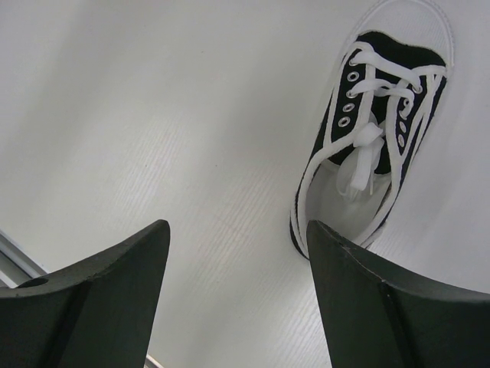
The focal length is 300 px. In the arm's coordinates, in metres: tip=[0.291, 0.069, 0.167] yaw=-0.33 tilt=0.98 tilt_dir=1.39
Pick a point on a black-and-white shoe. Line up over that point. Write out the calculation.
Black-and-white shoe: at (388, 80)
Where the gripper would land: (273, 220)
Gap right in the picture ≈ 0.095 m
Gap up in the picture ≈ 0.108 m
Picture right, in the arm's axes = (cos(yaw), sin(yaw)) = (cos(-0.33), sin(-0.33)) = (0.946, -0.324)
Picture up, in the arm's axes = (-sin(yaw), cos(yaw)) = (0.324, 0.946)
Move = gap right × picture right + gap up × picture up = 0.095 × (0.946, -0.324) + 0.108 × (0.324, 0.946) = (0.125, 0.071) m
Goal = tip + move = (0.291, 0.069) + (0.125, 0.071) = (0.416, 0.140) m
Length of the move = √(0.125² + 0.071²) = 0.144 m
Lined up already (within 0.02 m)? 0.144 ≥ 0.02, so no
